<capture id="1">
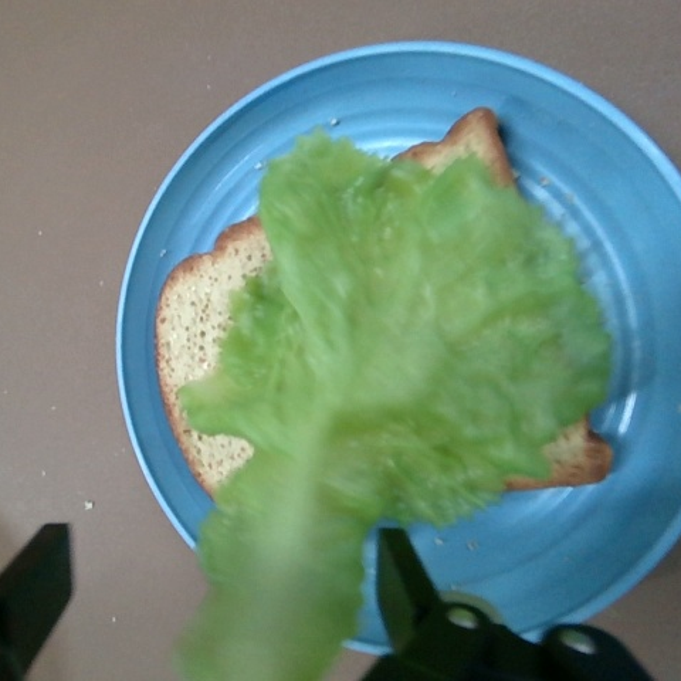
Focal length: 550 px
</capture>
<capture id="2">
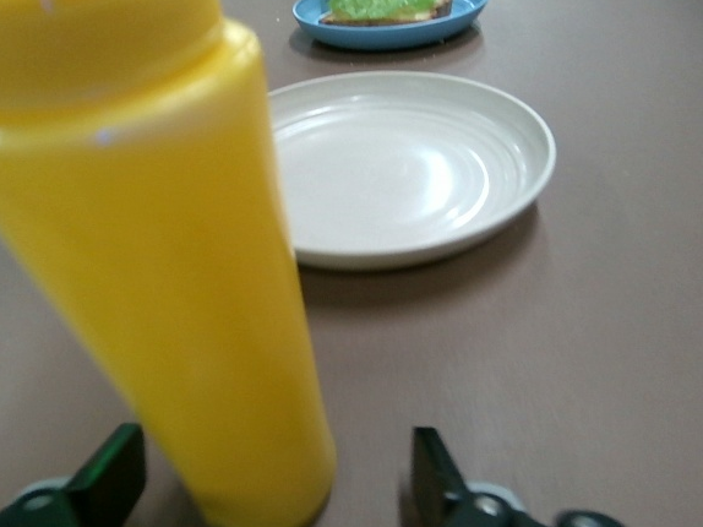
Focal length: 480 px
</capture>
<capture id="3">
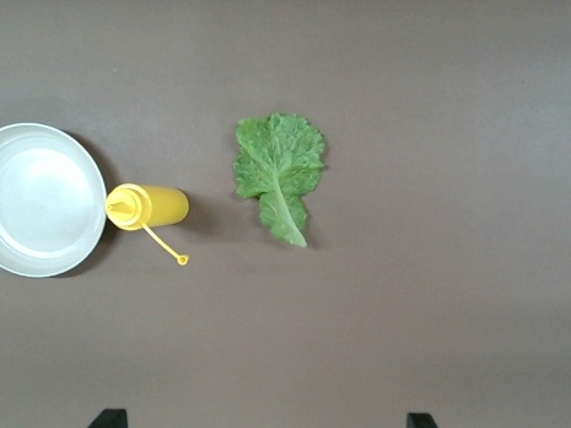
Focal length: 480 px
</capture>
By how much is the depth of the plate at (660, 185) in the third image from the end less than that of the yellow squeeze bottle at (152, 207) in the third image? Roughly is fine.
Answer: 35 cm
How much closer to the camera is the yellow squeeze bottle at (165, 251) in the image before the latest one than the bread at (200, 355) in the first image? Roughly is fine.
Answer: 14 cm
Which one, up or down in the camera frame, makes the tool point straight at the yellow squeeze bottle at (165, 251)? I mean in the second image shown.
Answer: up
